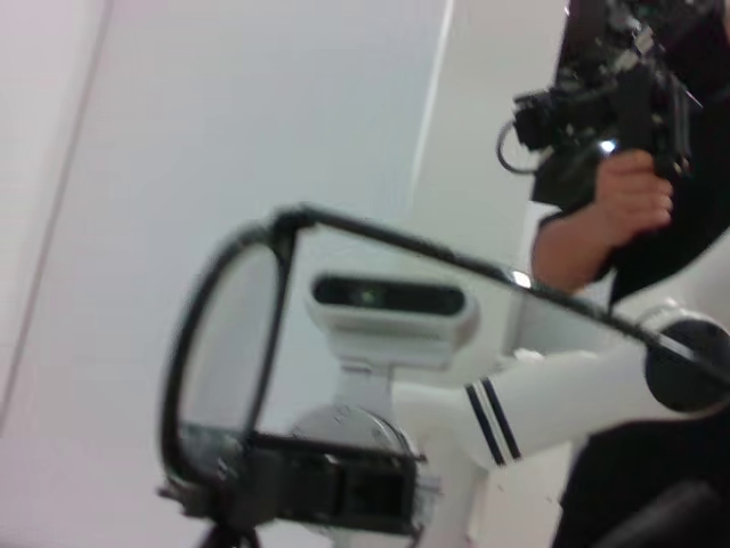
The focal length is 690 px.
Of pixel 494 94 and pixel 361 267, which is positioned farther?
pixel 494 94

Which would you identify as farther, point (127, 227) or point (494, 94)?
point (494, 94)

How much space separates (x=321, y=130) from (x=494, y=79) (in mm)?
1320

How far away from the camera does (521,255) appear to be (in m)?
1.884

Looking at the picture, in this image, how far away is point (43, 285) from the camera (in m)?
0.767

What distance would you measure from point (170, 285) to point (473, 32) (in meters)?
1.494

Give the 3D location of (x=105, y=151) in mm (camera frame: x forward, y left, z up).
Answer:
(768, 276, 139)

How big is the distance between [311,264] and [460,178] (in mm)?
1223

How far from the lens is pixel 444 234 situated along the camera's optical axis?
6.158 ft

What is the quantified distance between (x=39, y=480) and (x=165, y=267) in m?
0.265

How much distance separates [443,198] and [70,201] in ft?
4.152

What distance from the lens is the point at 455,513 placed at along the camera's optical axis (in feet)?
5.630

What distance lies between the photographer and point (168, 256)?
767mm

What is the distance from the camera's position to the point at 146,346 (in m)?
0.763

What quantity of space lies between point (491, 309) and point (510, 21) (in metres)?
0.829

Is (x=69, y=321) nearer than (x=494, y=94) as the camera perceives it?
Yes

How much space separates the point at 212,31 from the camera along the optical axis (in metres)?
0.772

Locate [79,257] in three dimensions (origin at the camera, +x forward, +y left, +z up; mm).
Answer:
(767, 305, 22)

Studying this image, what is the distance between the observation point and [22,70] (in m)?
0.656

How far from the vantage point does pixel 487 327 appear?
180.8 cm

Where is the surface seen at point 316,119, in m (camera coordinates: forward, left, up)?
(0.769, 0.045, 0.175)
